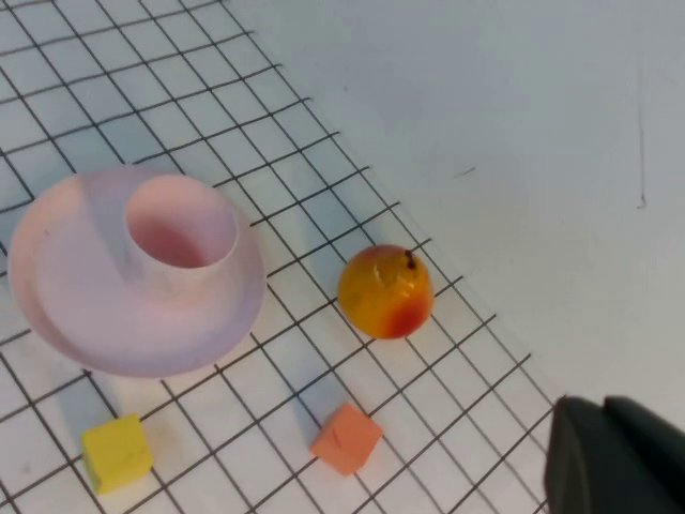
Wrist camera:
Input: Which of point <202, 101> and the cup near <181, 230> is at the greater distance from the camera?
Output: Point <202, 101>.
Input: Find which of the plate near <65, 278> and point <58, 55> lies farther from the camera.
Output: Point <58, 55>.
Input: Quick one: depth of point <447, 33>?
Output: Approximately 53.4 cm.
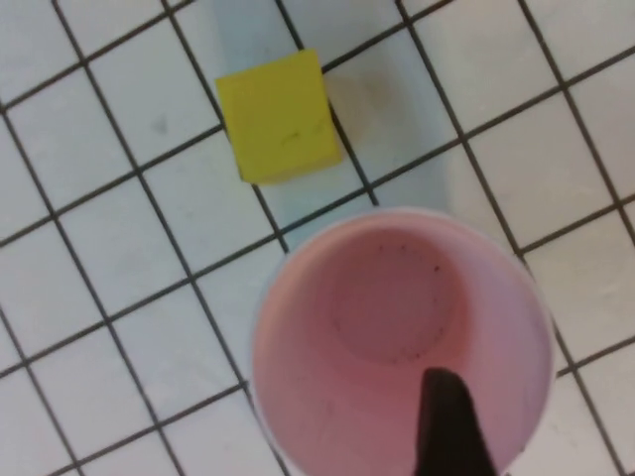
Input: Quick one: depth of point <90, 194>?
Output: Approximately 32.3 cm.
